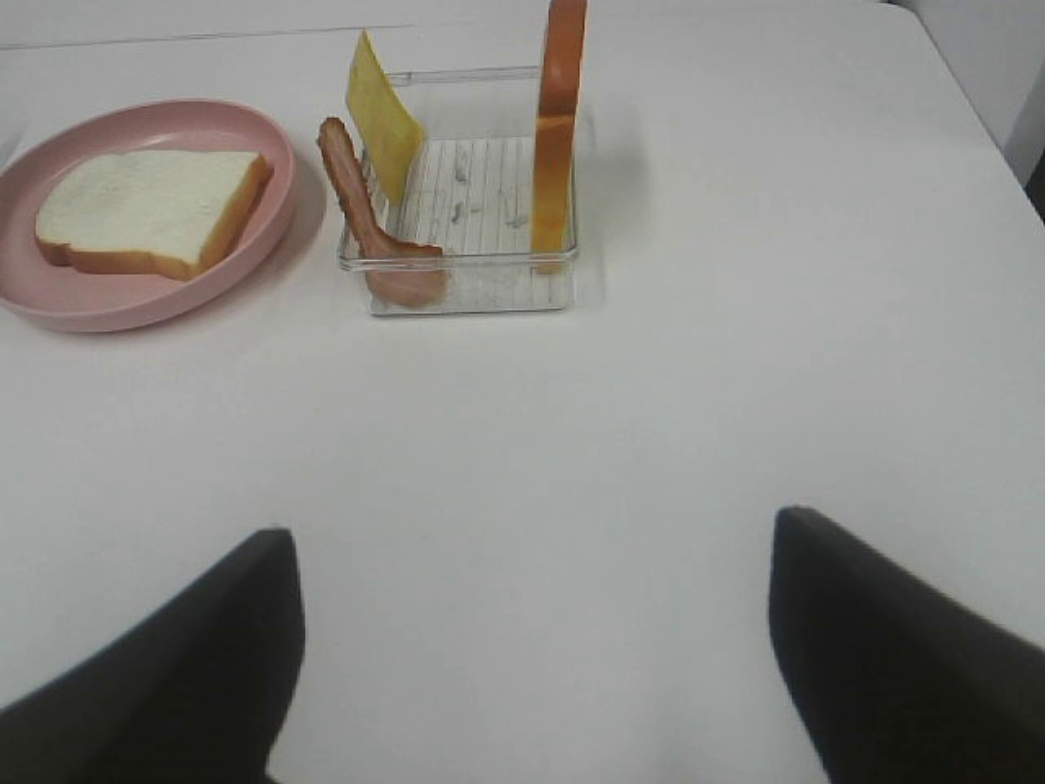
Operator: What depth would a depth sensor at the camera report for the bread slice at <142, 211>?
Robot: Its depth is about 51.6 centimeters.
Operator: how wide the bread slice at <142, 211> is?
Robot: Somewhere near 12.9 centimeters.
Operator: The bacon strip at <412, 289> is how far from the plate at <59, 298>?
Robot: approx 22.1 centimeters
Operator: Camera distance of the bacon strip at <412, 289>?
Robot: 46.5 centimeters from the camera.
